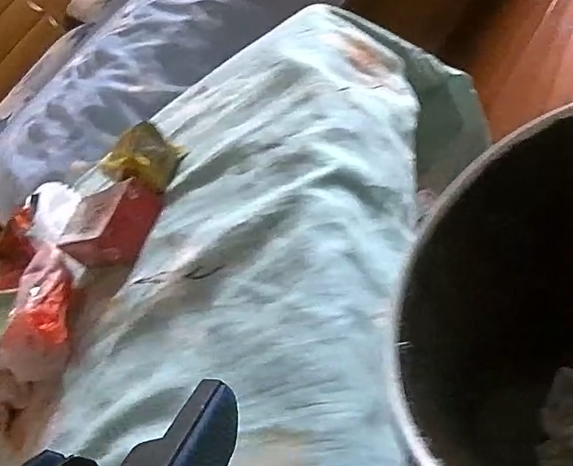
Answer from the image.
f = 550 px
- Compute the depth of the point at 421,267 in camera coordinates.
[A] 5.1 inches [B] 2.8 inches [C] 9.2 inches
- [C]
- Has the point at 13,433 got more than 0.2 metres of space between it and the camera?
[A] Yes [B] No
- [A]
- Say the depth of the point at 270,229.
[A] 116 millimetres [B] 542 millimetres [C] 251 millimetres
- [C]
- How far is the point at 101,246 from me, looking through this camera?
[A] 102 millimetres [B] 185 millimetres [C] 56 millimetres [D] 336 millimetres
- [D]
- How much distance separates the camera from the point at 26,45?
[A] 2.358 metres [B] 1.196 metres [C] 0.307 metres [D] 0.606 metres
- [A]
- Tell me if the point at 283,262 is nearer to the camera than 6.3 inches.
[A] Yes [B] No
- [B]
